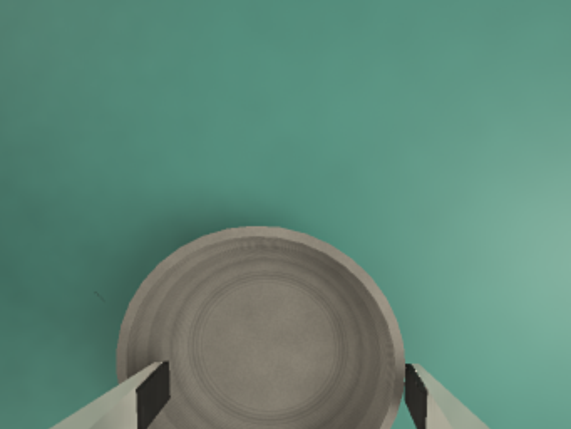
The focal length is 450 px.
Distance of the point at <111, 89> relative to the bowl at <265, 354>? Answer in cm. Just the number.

10.4

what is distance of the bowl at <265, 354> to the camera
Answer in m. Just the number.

0.156

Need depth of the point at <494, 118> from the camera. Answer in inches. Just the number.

5.9

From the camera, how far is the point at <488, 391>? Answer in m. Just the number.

0.153

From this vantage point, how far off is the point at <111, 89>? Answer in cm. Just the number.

16.1

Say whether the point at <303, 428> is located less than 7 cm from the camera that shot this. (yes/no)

No.

